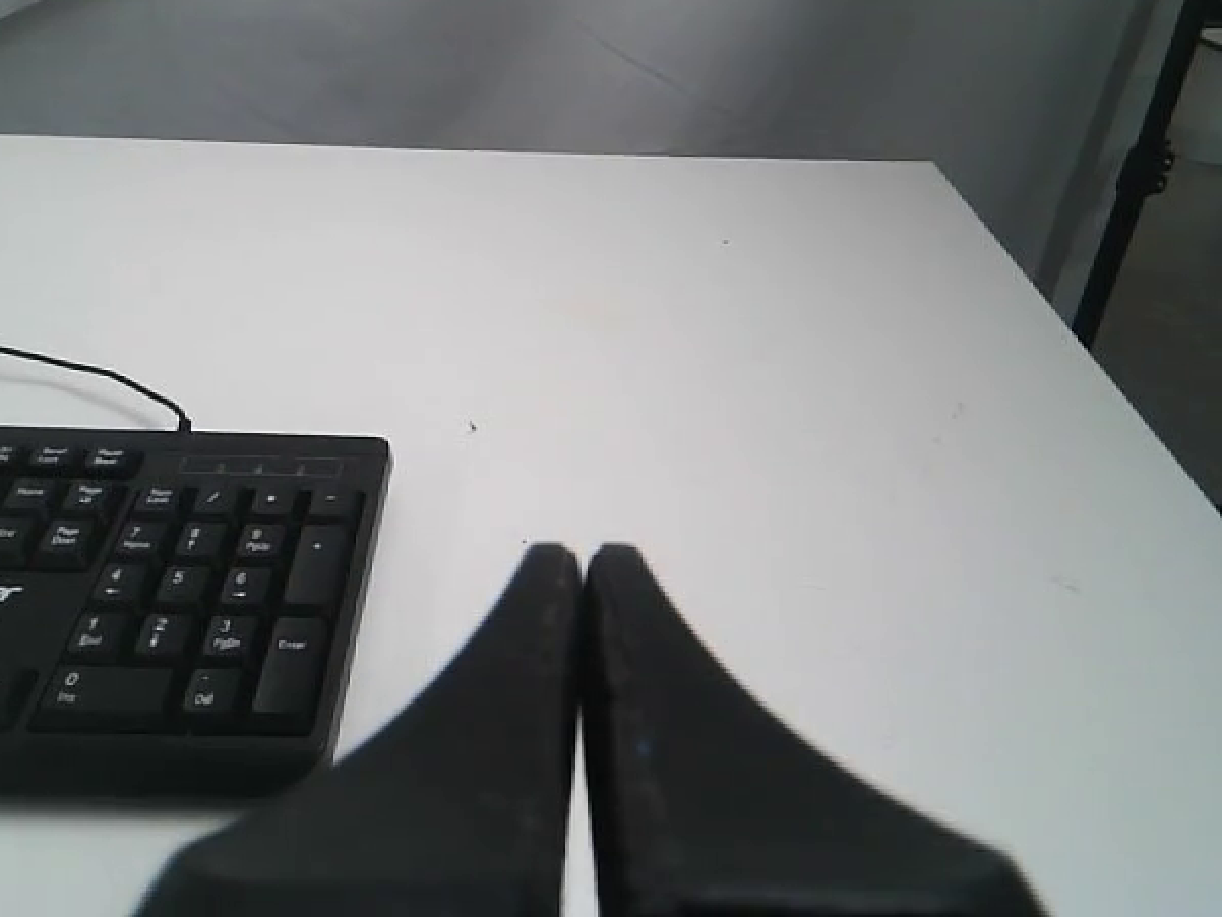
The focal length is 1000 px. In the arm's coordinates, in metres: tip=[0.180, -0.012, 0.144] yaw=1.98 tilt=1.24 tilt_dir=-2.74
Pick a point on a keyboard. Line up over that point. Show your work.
Keyboard: at (123, 592)
Where the gripper would land: below the image
Error right in the image ≈ -0.132 m
Error up in the image ≈ 0.129 m
Image right, in the arm's axes = (cos(yaw), sin(yaw)) = (cos(1.98), sin(1.98)) = (-0.398, 0.917)
Image up, in the arm's axes = (-sin(yaw), cos(yaw)) = (-0.917, -0.398)
Move = error right × image right + error up × image up = -0.132 × (-0.398, 0.917) + 0.129 × (-0.917, -0.398) = (-0.066, -0.172) m
Goal = tip + move = (0.180, -0.012) + (-0.066, -0.172) = (0.114, -0.184) m
Length of the move = √((-0.066)² + (-0.172)²) = 0.184 m
Lined up already (within 0.02 m)? 0.184 ≥ 0.02, so no
